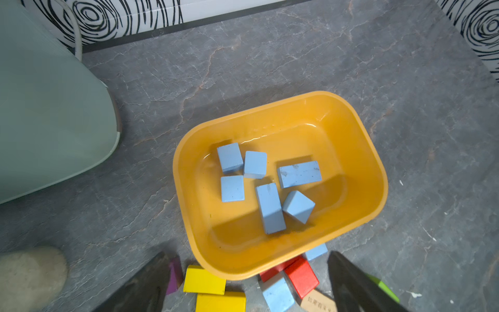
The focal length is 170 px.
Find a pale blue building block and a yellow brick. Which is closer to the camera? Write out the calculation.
Pale blue building block: at (255, 158), depth ≈ 23.8 cm
Yellow brick: at (201, 282), depth ≈ 21.3 cm
Depths: 21.3 < 23.8
Closer to the camera: yellow brick
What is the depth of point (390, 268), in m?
0.25
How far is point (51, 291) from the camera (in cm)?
19.2
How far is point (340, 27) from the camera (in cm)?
36.4
